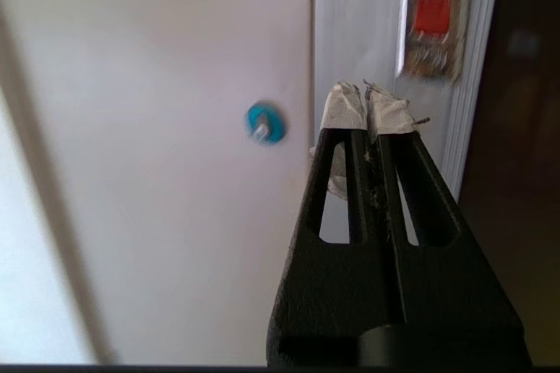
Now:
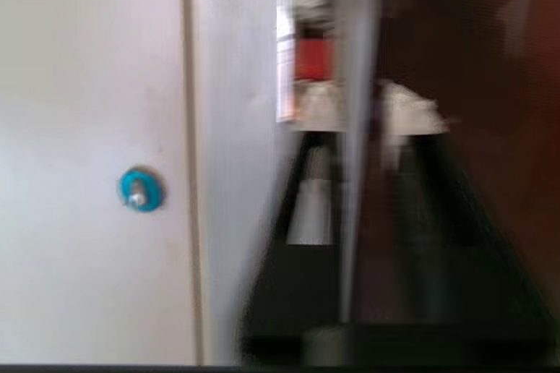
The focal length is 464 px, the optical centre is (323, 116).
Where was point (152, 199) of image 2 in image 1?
[275, 132]
